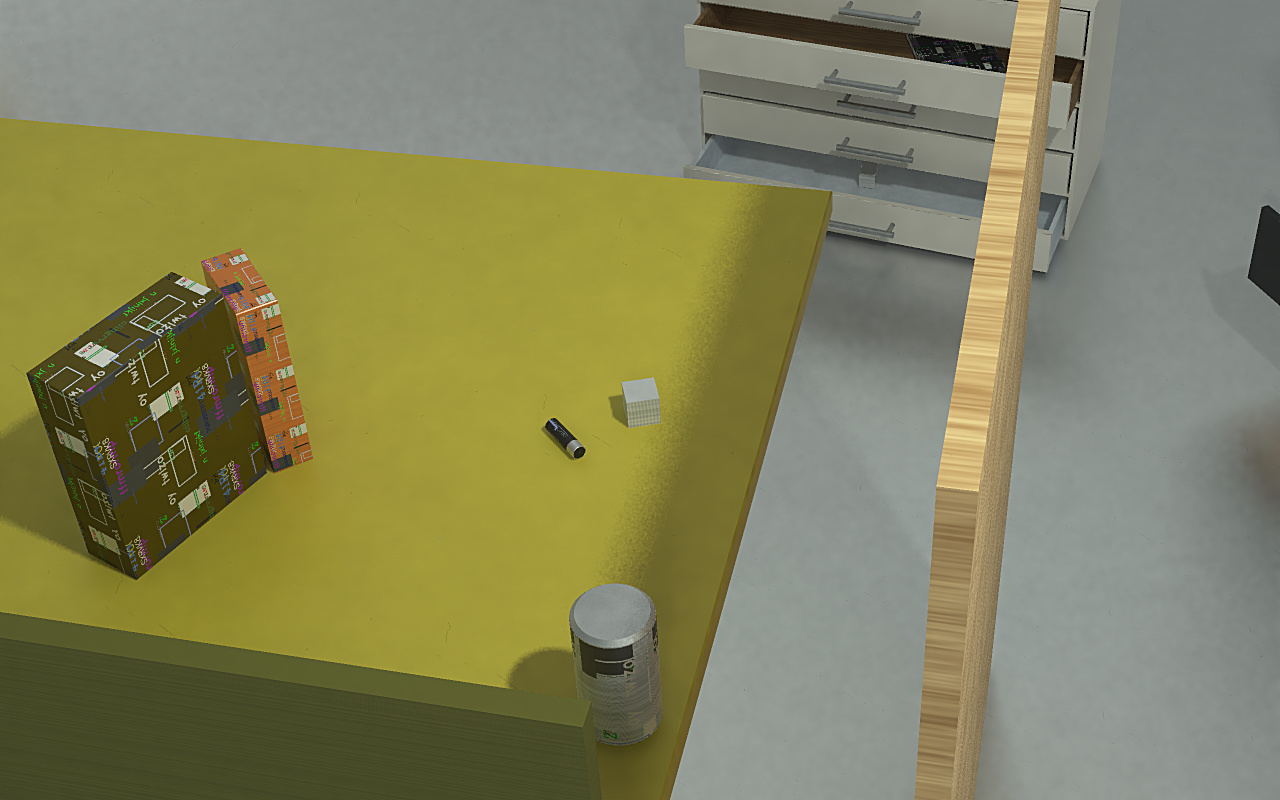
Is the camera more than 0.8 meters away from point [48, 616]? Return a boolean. true
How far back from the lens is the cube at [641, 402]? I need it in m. around 1.72 meters
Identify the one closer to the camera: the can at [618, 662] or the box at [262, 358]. the can
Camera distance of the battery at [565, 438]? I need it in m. around 1.71 meters
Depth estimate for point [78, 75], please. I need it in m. around 3.79 meters
